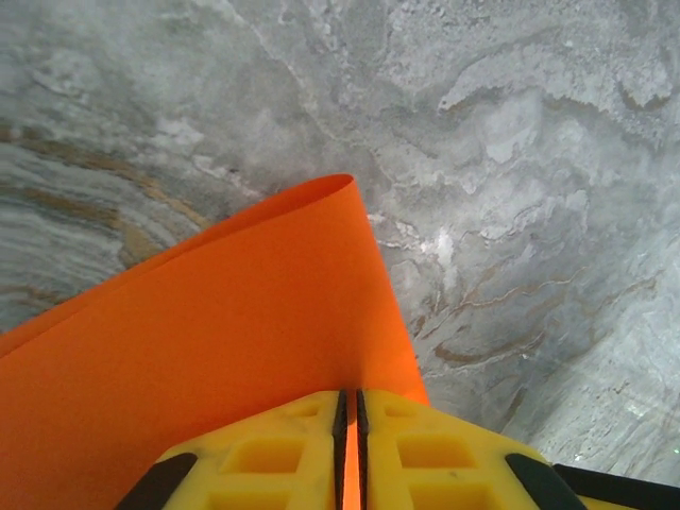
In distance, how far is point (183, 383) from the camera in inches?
2.71

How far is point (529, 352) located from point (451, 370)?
3.8 centimetres

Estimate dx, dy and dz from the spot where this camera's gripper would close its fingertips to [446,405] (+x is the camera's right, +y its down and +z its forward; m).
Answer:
(0.027, 0.007, 0.025)

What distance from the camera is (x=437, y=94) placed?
9.1 centimetres

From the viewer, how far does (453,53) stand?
3.59 inches

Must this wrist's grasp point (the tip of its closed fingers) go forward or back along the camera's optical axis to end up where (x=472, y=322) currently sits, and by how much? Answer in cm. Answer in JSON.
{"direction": "forward", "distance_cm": 2.3}

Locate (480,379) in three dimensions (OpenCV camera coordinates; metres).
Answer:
(0.041, 0.037, 0.125)

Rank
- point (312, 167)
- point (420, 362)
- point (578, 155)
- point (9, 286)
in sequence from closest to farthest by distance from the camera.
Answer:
point (9, 286)
point (312, 167)
point (420, 362)
point (578, 155)

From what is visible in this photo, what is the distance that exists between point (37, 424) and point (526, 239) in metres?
0.119

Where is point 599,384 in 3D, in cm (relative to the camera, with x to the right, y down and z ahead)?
(10.8, 5.5, 17.5)

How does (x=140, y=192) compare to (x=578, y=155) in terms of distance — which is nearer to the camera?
(x=140, y=192)

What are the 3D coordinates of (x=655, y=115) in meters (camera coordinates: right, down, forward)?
(0.113, -0.051, 0.151)

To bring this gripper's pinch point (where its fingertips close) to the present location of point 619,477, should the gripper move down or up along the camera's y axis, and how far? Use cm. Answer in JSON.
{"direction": "down", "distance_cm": 1.8}

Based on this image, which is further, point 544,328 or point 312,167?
point 544,328

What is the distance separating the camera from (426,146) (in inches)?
3.65

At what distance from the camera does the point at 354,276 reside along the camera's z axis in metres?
0.082

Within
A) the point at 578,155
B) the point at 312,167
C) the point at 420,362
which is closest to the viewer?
the point at 312,167

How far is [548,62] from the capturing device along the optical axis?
0.110m

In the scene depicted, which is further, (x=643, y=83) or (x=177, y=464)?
(x=643, y=83)

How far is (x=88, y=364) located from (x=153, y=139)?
3.5 cm

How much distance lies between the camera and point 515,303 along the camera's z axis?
0.126m

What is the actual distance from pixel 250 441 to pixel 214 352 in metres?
0.016

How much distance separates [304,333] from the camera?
3.09 inches

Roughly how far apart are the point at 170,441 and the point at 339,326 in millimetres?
36

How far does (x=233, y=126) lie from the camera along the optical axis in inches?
2.69

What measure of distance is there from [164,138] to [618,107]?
0.142 m

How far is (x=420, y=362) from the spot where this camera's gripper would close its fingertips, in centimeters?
2.4
